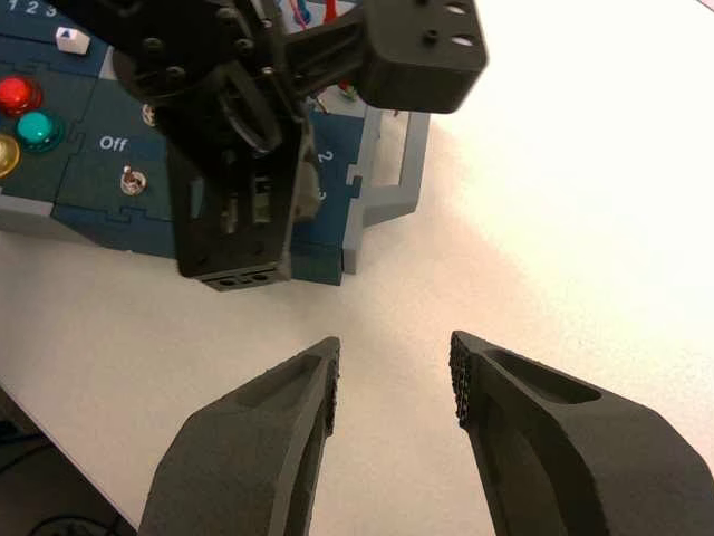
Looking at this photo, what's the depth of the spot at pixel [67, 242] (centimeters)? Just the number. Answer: 41.2
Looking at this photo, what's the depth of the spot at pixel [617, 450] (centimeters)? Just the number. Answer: 7.2
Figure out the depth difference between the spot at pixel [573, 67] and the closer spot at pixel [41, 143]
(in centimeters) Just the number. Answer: 13.0
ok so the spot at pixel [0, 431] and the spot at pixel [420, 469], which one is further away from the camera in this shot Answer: spot at pixel [0, 431]
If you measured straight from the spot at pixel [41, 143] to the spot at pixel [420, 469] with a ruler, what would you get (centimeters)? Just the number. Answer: 36.7
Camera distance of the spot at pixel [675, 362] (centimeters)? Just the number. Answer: 39.7
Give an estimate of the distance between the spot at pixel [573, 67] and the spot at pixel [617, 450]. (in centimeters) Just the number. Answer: 48.7
